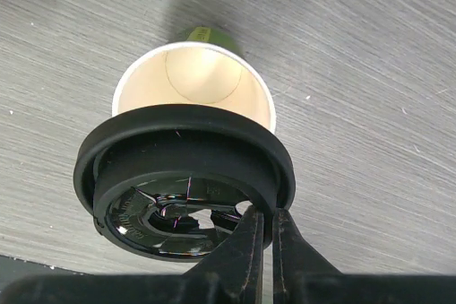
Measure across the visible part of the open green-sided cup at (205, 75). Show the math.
True span ≈ 6.9 cm
Edges: (129, 67), (263, 82)
Apparent span = √((263 − 129)² + (82 − 67)²) = 135 px
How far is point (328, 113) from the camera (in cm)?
32.5
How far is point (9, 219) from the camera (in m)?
0.344
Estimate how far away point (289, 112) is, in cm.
32.0
